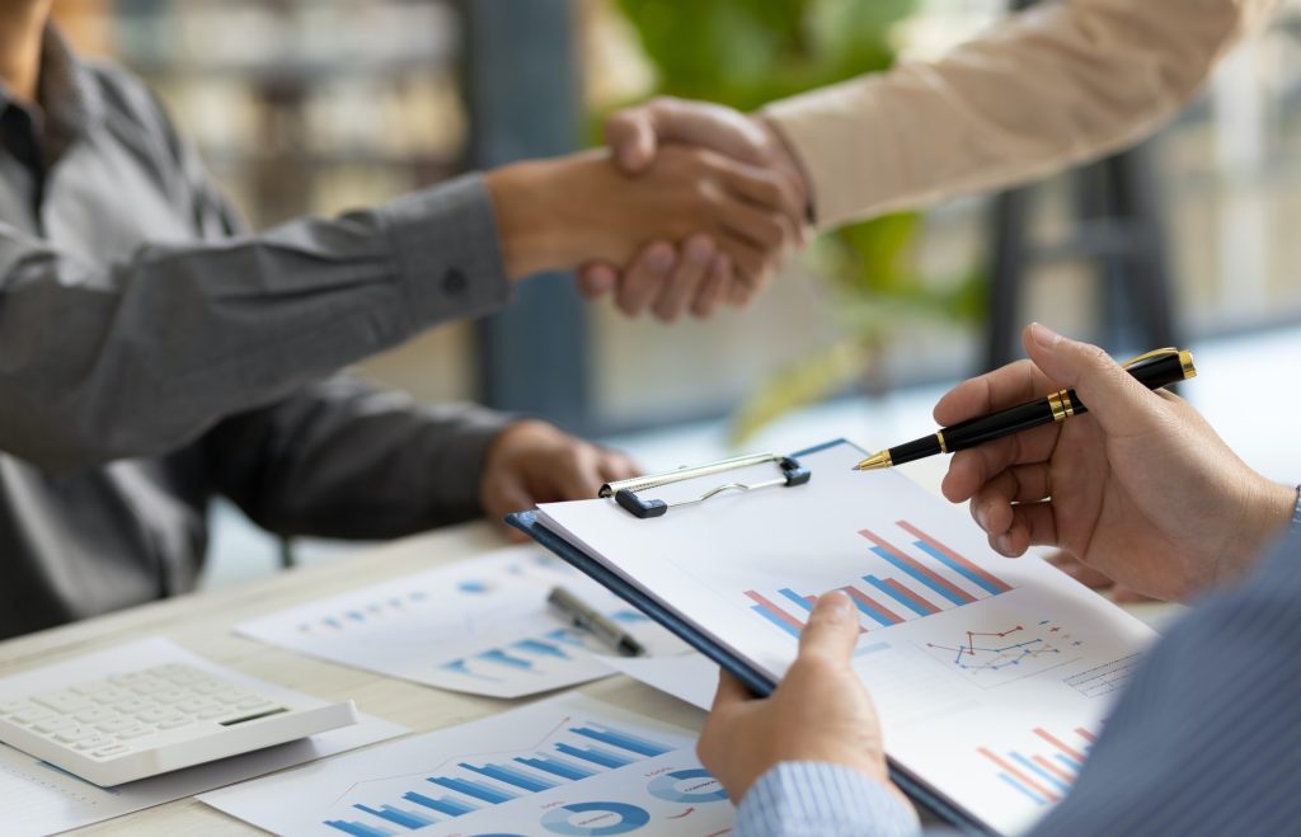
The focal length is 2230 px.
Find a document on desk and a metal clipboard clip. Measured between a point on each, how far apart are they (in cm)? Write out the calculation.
Document on desk: at (463, 628), depth ≈ 121.2 cm
Metal clipboard clip: at (684, 475), depth ≈ 107.8 cm
Difference in the image plane ≈ 14.7 cm
Depth difference = 121.2 - 107.8 = 13.4 cm
Total distance = √(difference in the image plane² + depth difference²) = √(14.7² + 13.4²) = 19.9 cm
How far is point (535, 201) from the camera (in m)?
1.42
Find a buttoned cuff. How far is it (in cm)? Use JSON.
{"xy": [447, 252], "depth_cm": 133.6}
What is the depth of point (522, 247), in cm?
140.6
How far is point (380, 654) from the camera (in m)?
1.18
